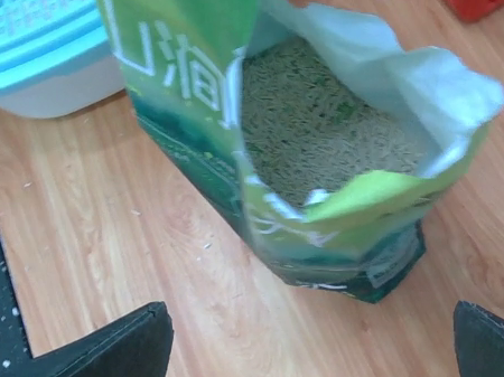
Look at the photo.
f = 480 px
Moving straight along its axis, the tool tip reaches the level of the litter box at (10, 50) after 26.4 centimeters.
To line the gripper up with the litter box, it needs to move 21.9 centimeters to the left.
